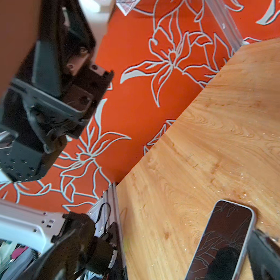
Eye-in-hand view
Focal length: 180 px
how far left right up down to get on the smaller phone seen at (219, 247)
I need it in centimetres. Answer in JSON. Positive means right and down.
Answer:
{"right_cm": 8.8, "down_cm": 18.6}
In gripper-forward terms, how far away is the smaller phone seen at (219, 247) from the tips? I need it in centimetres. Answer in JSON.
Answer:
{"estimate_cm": 11.6}
